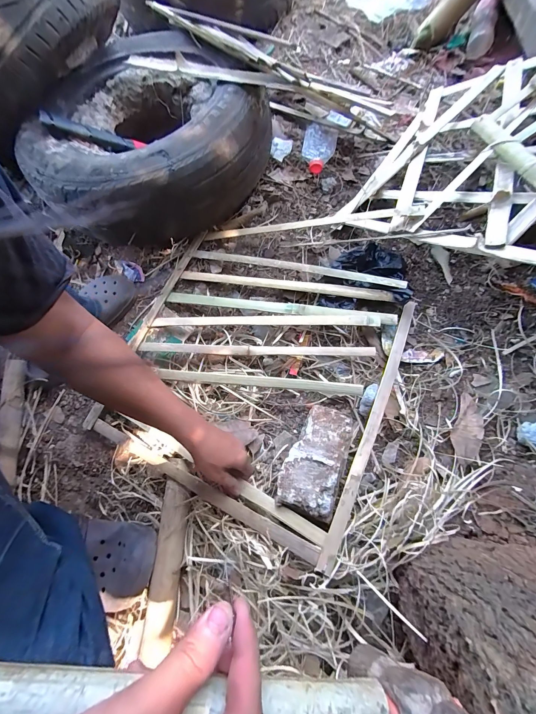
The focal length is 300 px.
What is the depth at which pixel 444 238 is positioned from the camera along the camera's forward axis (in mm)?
548

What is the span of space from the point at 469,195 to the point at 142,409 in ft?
2.385

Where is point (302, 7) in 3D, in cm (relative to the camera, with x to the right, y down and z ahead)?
(13.9, -141.2, 110.1)

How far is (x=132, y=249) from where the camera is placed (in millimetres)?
777

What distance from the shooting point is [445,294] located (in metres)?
0.632

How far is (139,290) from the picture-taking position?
709 mm

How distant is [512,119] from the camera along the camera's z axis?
57.7cm

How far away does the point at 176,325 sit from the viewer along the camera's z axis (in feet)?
2.176

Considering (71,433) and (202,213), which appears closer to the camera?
(71,433)

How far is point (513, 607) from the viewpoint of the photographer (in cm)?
25.9

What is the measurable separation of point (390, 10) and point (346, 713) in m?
1.748

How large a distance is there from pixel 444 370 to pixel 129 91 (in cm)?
104.9

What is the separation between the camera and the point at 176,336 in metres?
0.663

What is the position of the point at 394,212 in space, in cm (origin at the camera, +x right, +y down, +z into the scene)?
(26.0, -30.0, 58.6)

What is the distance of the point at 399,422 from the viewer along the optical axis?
0.535 metres

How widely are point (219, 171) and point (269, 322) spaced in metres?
0.334

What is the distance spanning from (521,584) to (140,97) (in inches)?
47.07

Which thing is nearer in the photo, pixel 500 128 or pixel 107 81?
pixel 500 128

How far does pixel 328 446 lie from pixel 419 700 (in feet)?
1.095

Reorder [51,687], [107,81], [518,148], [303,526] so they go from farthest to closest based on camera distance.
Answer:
[107,81] > [518,148] > [303,526] > [51,687]

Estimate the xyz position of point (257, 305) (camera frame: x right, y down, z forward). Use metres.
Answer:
(-0.022, -0.114, 0.627)

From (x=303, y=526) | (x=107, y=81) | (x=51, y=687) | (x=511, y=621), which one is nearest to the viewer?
(x=51, y=687)

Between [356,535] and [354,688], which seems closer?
[354,688]
